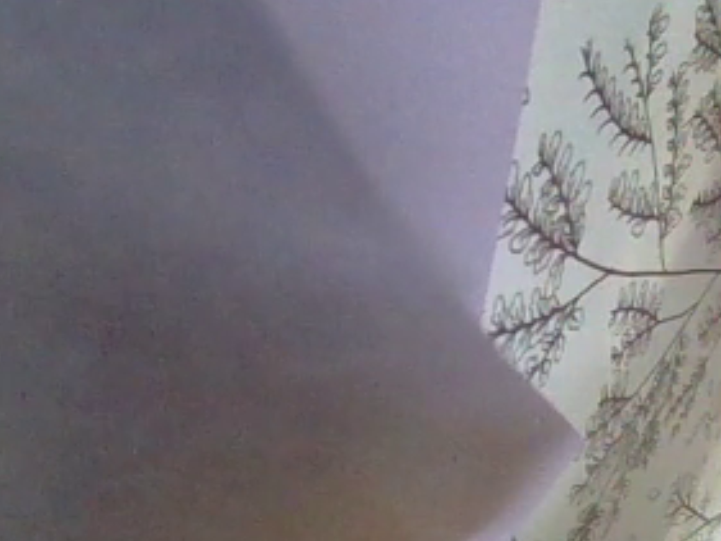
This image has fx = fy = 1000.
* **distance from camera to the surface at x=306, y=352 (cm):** 8.0
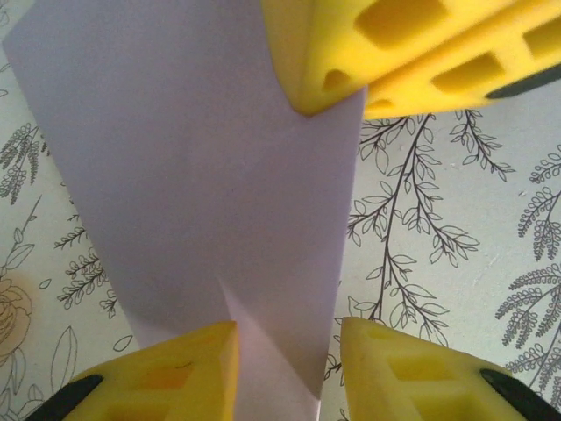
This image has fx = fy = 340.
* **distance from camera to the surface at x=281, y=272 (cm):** 9.8
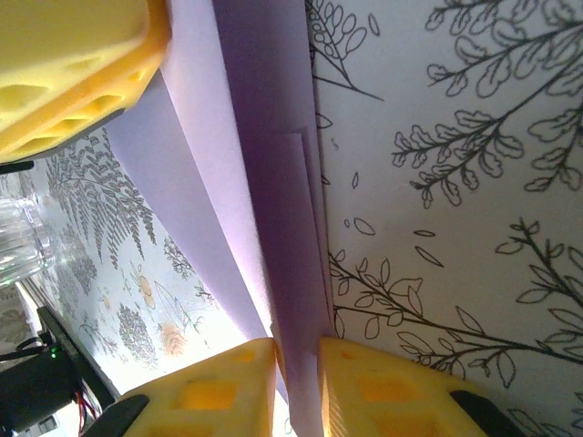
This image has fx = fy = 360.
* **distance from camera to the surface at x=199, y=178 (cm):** 10.6
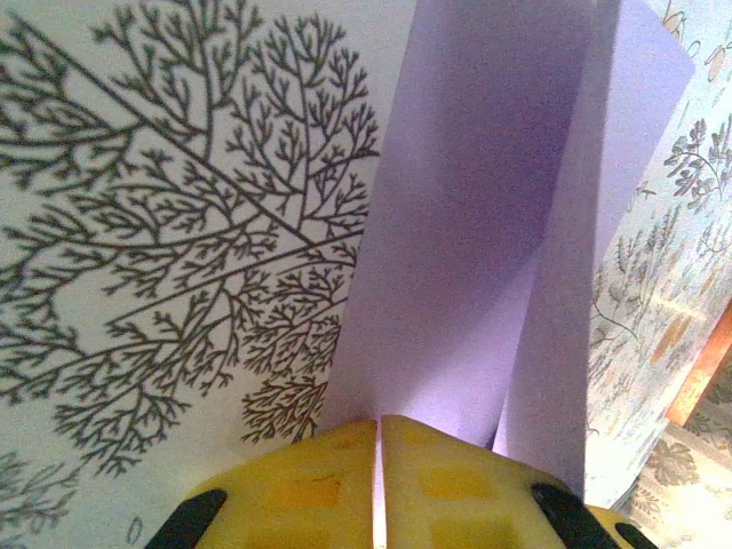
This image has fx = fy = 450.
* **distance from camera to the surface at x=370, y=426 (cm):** 8.5
